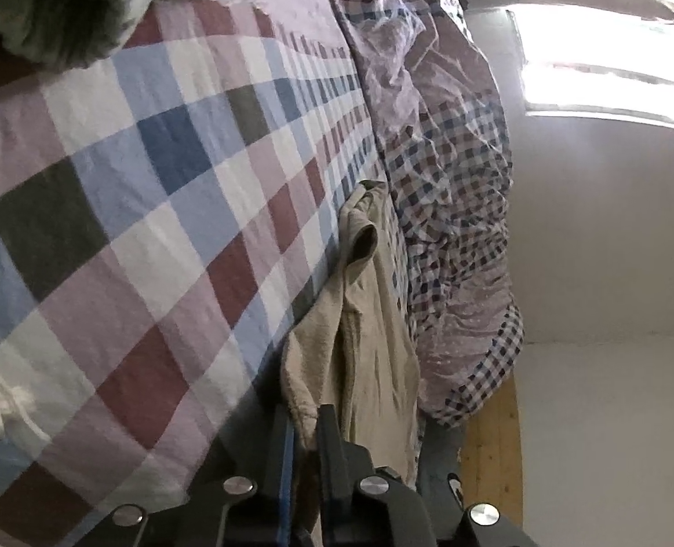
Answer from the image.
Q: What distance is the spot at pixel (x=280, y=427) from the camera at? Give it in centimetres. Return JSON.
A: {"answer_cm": 10.4}
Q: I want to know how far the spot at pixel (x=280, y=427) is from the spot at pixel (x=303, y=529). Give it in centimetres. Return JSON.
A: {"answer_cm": 4.2}
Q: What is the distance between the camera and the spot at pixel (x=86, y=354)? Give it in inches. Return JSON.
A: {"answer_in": 2.6}
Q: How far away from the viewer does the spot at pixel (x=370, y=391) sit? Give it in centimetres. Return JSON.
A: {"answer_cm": 25.6}
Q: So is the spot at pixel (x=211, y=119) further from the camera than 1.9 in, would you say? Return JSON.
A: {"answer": true}
